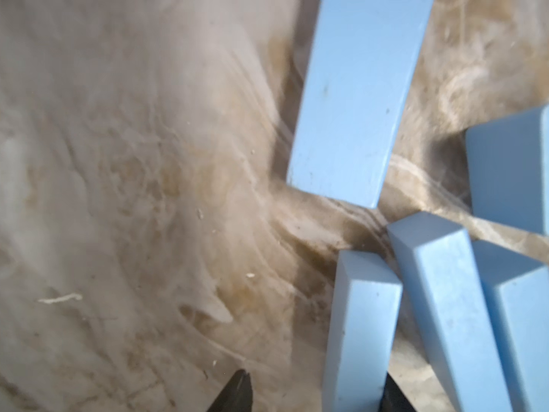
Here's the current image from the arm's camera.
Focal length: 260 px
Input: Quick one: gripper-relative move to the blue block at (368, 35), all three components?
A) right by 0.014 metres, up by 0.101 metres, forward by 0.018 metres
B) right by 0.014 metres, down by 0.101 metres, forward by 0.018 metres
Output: A
